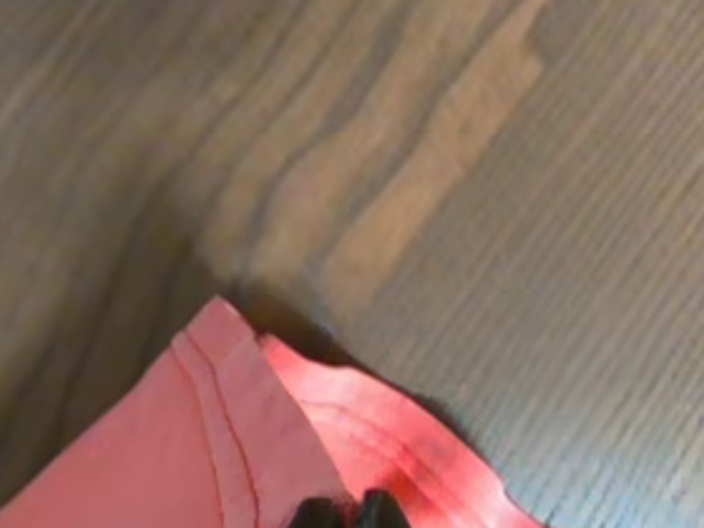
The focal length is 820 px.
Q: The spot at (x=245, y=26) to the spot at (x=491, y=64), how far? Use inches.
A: Close to 2.9 in.
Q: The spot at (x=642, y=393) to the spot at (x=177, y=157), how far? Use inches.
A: Close to 6.1 in.
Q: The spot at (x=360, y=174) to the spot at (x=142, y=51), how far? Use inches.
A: Close to 3.0 in.
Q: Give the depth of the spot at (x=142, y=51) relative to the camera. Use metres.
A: Somewhere near 0.246 m.
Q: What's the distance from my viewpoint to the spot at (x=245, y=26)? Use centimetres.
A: About 24.5 cm.
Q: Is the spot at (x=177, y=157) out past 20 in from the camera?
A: No
